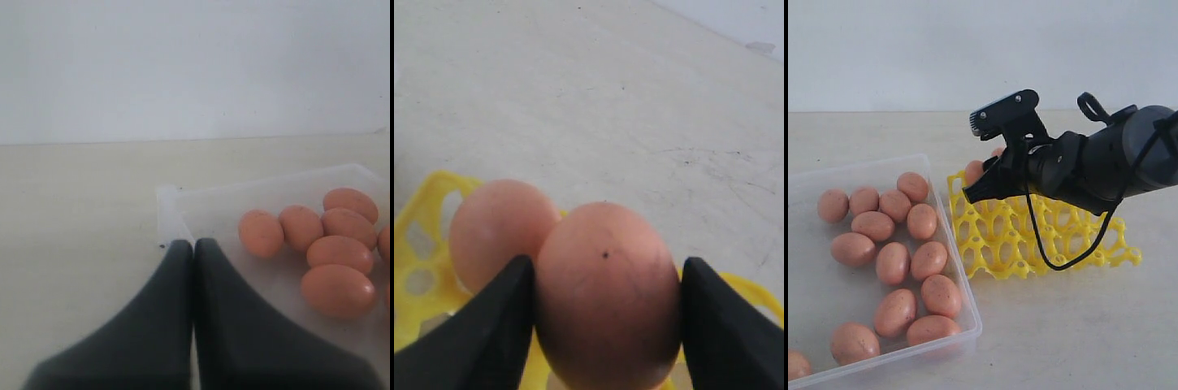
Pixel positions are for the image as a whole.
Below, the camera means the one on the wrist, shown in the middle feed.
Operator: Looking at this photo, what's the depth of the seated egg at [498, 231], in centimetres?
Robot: 13.7 cm or so.
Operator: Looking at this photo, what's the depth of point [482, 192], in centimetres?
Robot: 14.2 cm or so.
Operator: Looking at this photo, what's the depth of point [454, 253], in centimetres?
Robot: 14.5 cm or so.
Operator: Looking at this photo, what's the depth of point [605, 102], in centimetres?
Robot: 26.9 cm or so.
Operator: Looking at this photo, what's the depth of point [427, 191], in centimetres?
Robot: 17.9 cm or so.
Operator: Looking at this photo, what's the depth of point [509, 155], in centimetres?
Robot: 23.5 cm or so.
